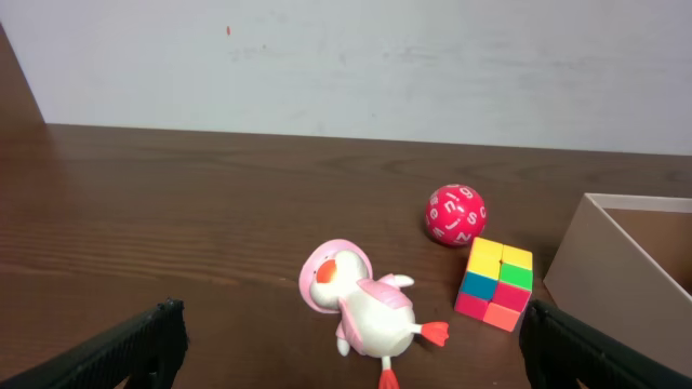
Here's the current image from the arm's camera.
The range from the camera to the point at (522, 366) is 0.263 metres.
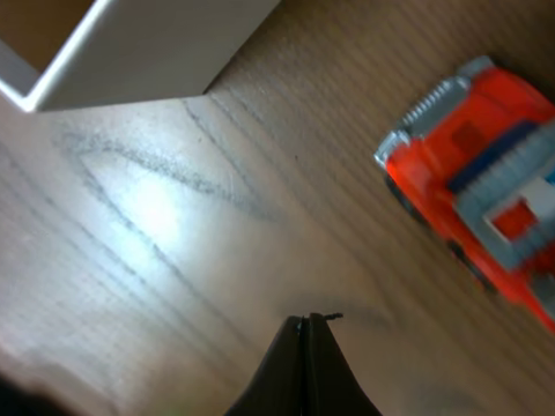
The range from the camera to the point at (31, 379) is 0.242 metres.
